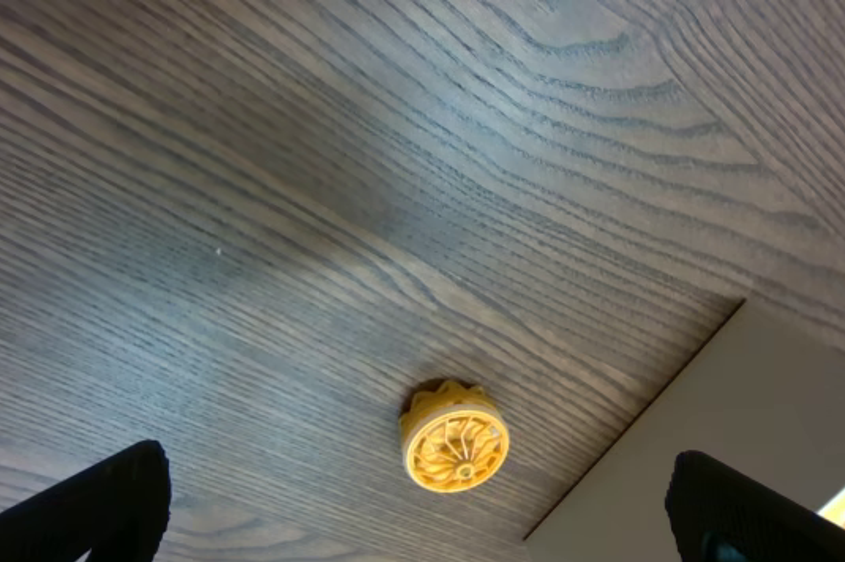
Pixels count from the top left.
- How wide does the yellow wheel measure? (Unit: m) Answer in JSON.
- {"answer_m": 0.052}
- Find the distance between the yellow wheel and the camera. (Unit: m) Answer in JSON.
- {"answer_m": 0.238}
